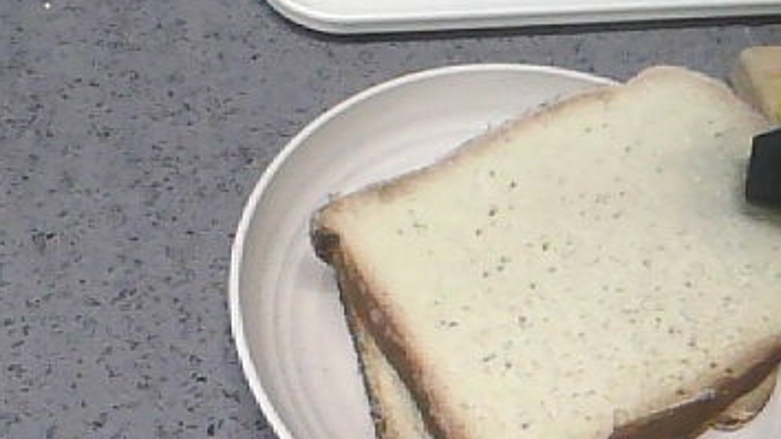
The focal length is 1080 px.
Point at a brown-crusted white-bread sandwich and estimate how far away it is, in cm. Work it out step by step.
Location: (574, 292)
Edges: (511, 125), (689, 438)
Apparent span = √((689 − 511)² + (438 − 125)²) = 360 px
Real span ≈ 10.7 cm
Depth = focal length × real span ÷ apparent span = 1080 × 10.7 ÷ 360 = 32.1 cm
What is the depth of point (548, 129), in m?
0.330
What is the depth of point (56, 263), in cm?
34.9
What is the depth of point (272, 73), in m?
0.407
